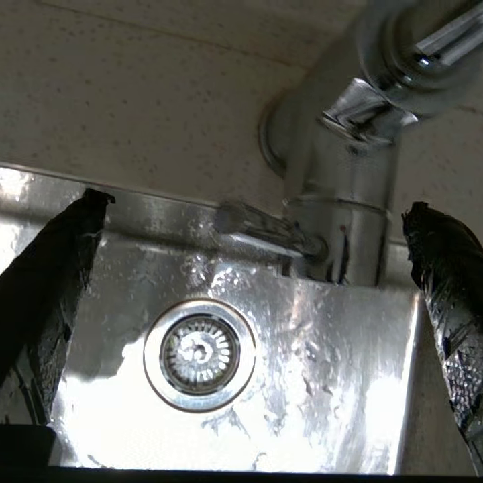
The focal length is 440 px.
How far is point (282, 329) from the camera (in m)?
0.456
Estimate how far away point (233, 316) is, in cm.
45.2
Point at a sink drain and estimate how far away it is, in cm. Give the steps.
Position in the image: (200, 347)
Edges: (199, 300), (199, 410)
Apparent size = 410 - 300 = 110 px
Physical size ≈ 11.4 cm
Depth = focal length * physical size / apparent size = 440 * 11.4 / 110 = 45.6 cm
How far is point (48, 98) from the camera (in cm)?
24.2
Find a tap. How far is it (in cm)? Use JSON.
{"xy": [394, 72], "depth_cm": 14.1}
